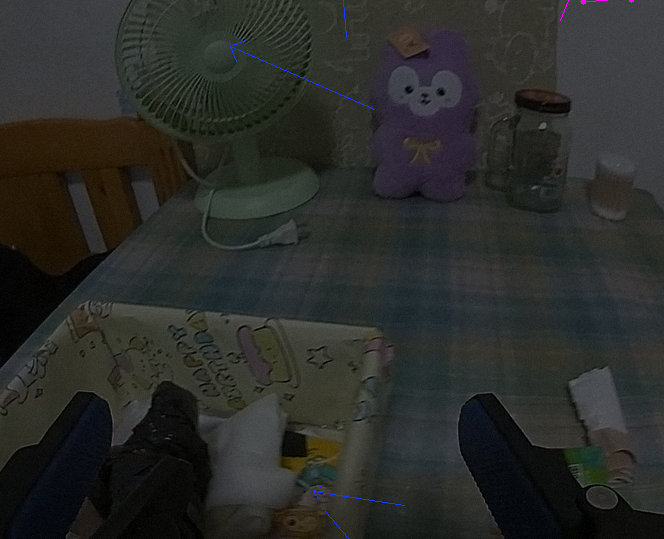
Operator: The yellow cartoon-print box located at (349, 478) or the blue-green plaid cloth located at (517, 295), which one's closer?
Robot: The yellow cartoon-print box, I think.
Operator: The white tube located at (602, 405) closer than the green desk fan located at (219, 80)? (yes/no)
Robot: yes
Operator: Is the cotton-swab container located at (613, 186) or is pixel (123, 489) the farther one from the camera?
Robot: The farther one is the cotton-swab container located at (613, 186).
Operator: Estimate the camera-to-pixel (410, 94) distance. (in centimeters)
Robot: The depth is 54.8 cm.
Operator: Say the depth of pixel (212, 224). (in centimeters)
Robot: Around 57.5 cm.
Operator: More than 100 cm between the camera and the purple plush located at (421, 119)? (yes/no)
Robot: no
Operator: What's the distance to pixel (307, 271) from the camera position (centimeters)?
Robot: About 47.7 cm.
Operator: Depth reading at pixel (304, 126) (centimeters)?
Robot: 68.5 cm from the camera.
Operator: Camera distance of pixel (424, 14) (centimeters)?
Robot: I'd say 56.0 cm.
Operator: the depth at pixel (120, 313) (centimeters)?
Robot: I'd say 27.4 cm.
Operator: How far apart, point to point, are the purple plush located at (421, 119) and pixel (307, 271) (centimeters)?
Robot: Straight line: 23.8 cm.
